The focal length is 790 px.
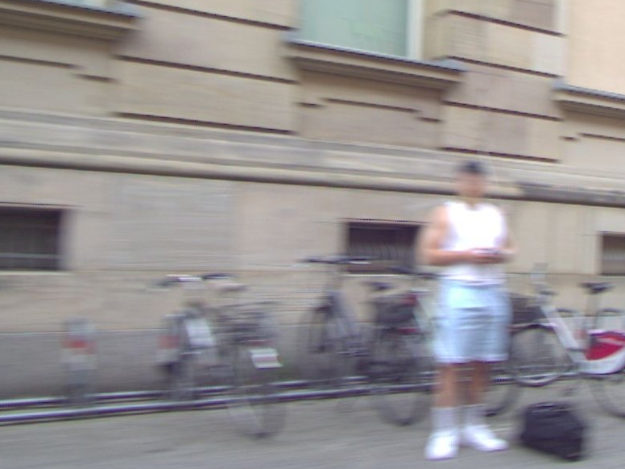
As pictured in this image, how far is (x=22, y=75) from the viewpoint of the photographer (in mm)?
6514

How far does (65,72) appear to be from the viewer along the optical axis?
22.0ft

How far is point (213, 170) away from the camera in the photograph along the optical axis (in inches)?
273

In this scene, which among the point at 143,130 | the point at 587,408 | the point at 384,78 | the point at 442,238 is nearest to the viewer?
the point at 442,238

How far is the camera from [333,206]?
7.44 meters

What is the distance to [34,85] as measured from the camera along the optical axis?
6.61 metres

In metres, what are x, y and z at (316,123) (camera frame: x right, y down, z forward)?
(0.05, -1.02, 7.71)

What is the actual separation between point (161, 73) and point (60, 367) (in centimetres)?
251

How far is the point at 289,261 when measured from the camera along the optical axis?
23.9ft

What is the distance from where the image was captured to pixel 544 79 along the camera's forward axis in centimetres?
888

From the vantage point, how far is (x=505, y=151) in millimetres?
8694

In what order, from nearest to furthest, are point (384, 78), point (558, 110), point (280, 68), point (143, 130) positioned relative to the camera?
point (143, 130) → point (280, 68) → point (384, 78) → point (558, 110)

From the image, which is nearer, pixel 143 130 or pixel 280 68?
pixel 143 130

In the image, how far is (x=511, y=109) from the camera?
871 centimetres

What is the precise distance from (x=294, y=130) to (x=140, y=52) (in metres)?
1.55

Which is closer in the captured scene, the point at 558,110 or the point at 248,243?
the point at 248,243

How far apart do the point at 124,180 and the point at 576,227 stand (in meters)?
5.06

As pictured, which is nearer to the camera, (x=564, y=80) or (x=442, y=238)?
(x=442, y=238)

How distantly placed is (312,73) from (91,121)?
2107 mm

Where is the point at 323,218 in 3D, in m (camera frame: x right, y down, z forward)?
(0.11, -0.14, 7.36)

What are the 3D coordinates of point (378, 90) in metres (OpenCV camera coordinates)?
(0.66, -1.38, 7.94)

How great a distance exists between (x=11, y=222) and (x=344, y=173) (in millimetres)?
2906

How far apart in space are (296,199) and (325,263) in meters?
0.62
